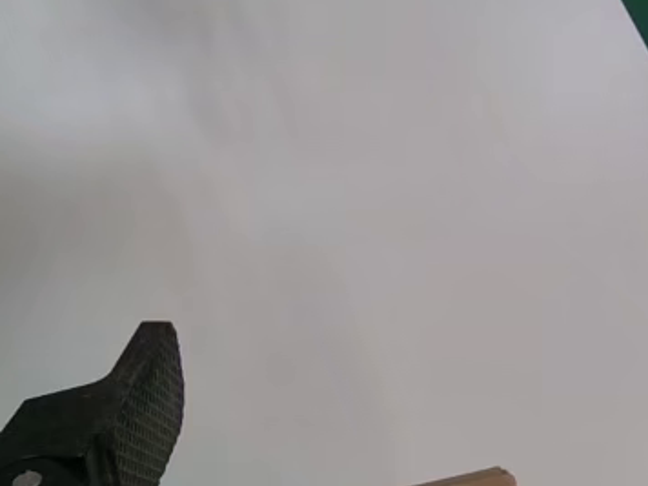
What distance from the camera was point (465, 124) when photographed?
540mm

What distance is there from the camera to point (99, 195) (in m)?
0.537

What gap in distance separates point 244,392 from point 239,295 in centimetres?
6.3

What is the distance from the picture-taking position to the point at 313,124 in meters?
0.549

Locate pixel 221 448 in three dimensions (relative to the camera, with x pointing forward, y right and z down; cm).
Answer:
(45.0, -5.8, 11.7)

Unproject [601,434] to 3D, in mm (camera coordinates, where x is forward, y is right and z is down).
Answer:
(434, 158, 109)

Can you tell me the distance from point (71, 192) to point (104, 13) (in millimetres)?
146

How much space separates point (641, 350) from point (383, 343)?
0.507 ft

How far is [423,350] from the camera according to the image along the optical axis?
0.469 meters

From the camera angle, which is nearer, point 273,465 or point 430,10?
point 273,465

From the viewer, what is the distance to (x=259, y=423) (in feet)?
1.494

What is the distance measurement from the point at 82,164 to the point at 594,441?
14.61 inches

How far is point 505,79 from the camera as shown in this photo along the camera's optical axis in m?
0.556

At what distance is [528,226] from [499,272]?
0.038m

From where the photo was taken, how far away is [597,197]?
0.508 meters

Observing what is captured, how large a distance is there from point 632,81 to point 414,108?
155 millimetres

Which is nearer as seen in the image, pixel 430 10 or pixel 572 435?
pixel 572 435

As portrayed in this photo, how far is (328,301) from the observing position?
1.605 ft

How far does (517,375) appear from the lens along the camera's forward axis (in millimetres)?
456

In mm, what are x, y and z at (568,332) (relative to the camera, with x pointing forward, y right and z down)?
(466, 148, 54)
